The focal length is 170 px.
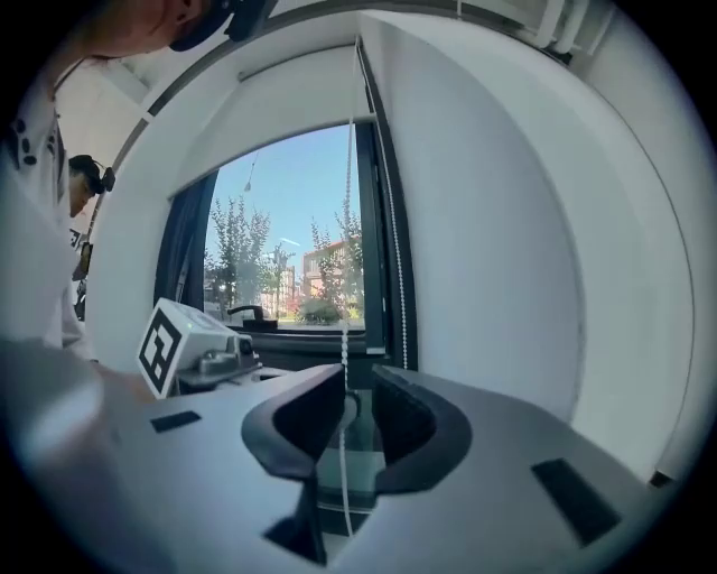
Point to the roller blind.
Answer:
[285, 95]

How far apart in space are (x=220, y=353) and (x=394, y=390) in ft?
0.493

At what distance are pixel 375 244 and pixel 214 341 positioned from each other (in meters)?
0.272

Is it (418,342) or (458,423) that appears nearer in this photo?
(458,423)

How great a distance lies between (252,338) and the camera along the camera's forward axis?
32.5 cm

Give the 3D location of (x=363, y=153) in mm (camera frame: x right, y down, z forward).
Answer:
(10, -310, 339)

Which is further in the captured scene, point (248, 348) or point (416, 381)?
point (248, 348)

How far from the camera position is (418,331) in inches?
9.68

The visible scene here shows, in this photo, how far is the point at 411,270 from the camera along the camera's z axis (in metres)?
0.252

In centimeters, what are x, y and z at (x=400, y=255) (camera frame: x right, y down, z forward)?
(6.4, -4.6, 25.6)

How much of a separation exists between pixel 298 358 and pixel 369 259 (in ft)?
0.769

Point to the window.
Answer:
(298, 235)

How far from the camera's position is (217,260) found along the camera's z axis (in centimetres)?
48.1

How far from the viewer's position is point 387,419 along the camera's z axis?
0.074 m

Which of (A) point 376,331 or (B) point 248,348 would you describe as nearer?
(B) point 248,348

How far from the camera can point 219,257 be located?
0.481 meters

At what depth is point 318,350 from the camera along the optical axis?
294 millimetres

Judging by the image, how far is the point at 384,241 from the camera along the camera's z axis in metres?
0.308

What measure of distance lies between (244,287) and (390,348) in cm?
45.0
